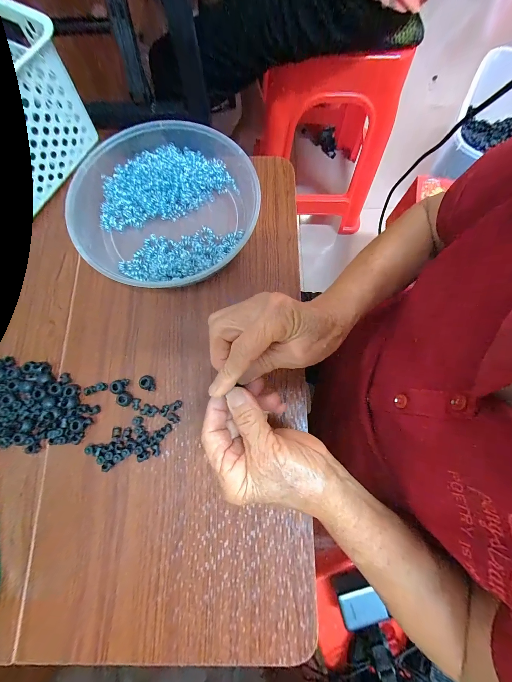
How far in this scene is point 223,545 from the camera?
0.845ft

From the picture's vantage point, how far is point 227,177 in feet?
1.129

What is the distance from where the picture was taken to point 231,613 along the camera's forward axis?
0.246 metres

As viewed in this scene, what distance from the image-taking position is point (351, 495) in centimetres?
18.9

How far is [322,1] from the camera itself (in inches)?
17.27

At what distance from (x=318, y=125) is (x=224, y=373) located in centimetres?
127.3

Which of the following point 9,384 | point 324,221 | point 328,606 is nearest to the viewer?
point 9,384

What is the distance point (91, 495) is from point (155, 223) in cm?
33.6

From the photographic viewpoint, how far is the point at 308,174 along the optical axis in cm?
107.6

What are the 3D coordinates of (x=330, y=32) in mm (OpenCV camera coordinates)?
(143, -594, 486)

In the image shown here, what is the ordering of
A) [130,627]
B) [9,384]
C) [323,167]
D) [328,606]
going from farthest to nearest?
[323,167], [328,606], [9,384], [130,627]

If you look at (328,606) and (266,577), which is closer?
(266,577)

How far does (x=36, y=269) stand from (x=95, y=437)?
0.256 metres

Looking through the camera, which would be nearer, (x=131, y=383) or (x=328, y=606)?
(x=131, y=383)

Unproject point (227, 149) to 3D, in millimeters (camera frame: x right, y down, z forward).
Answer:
(-37, -248, 326)

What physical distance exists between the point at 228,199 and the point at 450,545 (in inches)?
16.64

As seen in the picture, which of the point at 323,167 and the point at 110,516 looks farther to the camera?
the point at 323,167

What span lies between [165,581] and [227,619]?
0.070 meters

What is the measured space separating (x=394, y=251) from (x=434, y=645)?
0.336 metres

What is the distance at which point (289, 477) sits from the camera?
0.173 meters

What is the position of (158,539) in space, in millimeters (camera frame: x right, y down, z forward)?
(-101, 205, 261)

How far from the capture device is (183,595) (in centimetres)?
25.0

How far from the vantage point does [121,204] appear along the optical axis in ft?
1.098
